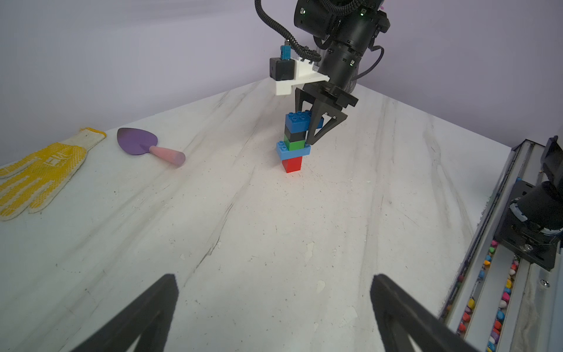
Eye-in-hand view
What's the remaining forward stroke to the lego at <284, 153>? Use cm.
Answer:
29.7
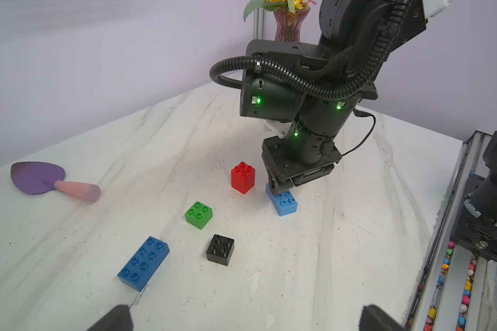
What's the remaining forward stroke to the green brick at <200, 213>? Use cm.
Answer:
25.9
